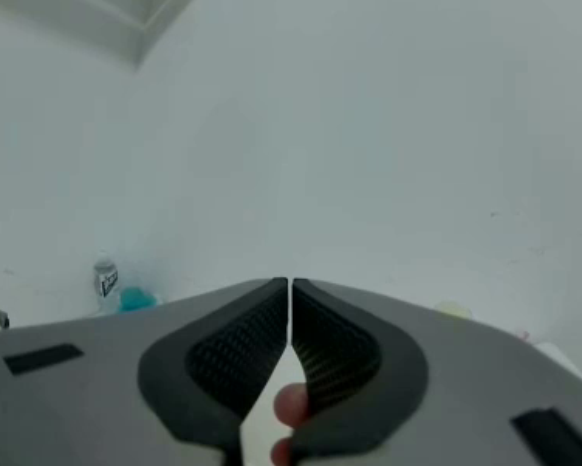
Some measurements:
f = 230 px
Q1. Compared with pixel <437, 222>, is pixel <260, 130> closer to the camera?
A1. Nope

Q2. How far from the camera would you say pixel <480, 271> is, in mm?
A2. 415

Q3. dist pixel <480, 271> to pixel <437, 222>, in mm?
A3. 145

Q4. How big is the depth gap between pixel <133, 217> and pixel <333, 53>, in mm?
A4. 295

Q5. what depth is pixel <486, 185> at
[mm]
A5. 375

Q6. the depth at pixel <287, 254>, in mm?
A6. 542

